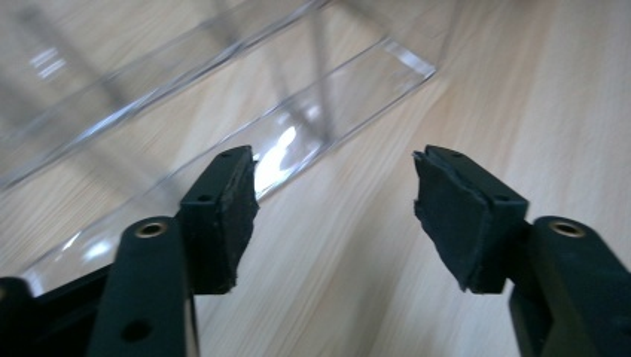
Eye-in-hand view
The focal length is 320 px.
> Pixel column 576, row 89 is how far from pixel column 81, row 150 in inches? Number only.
11.1
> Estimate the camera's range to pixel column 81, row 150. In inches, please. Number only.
7.4
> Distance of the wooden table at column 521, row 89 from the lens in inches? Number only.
7.0
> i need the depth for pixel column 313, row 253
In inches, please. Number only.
5.7
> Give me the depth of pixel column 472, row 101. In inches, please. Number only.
7.0
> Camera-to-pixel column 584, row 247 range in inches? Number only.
2.5
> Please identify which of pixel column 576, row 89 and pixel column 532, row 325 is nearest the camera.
pixel column 532, row 325
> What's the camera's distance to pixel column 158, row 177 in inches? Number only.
6.8
